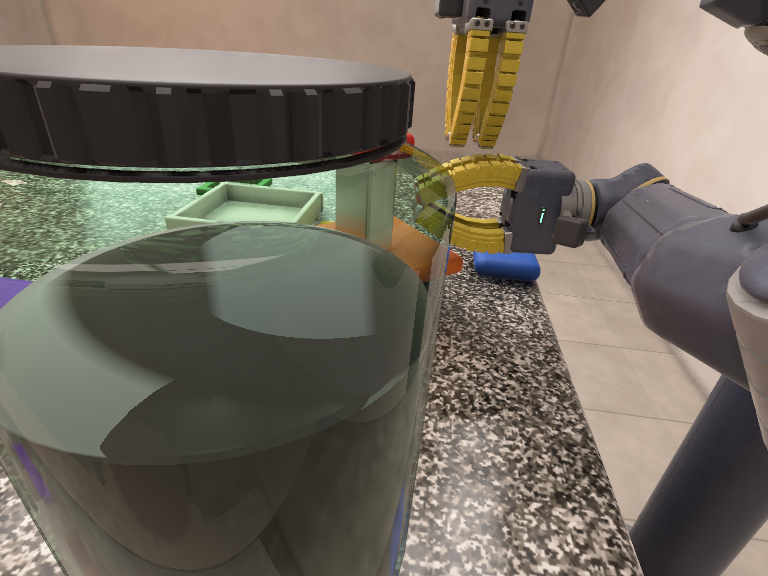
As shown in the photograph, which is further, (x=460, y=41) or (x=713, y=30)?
(x=713, y=30)

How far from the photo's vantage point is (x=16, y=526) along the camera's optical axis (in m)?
0.27

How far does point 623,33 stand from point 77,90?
12.814 ft

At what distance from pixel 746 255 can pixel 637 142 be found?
117.20 inches

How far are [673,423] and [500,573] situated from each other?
1748 millimetres

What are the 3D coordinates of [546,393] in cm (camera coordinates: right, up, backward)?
(15.3, -9.9, -40.8)

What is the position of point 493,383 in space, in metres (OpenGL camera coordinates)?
(0.105, -0.091, -0.416)

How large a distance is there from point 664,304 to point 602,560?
0.556 feet

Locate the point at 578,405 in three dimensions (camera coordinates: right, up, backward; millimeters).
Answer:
(179, -108, -400)

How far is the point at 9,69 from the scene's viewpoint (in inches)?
3.68

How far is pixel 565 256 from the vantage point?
9.529 feet

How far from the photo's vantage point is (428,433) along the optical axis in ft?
1.18

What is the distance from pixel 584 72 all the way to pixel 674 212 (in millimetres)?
4323

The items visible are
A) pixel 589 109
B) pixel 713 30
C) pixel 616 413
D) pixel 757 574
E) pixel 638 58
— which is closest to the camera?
pixel 757 574

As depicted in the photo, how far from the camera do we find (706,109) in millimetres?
2017

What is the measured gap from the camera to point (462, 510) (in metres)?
0.30

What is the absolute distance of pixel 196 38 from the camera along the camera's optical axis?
4990mm

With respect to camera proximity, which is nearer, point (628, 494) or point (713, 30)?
point (628, 494)

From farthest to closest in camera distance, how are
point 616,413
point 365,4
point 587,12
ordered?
point 365,4 > point 616,413 > point 587,12

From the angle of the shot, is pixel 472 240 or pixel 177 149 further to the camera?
pixel 472 240

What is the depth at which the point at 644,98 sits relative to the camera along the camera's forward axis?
2651 millimetres

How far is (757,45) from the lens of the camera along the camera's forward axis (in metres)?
0.65

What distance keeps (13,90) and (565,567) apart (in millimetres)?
341
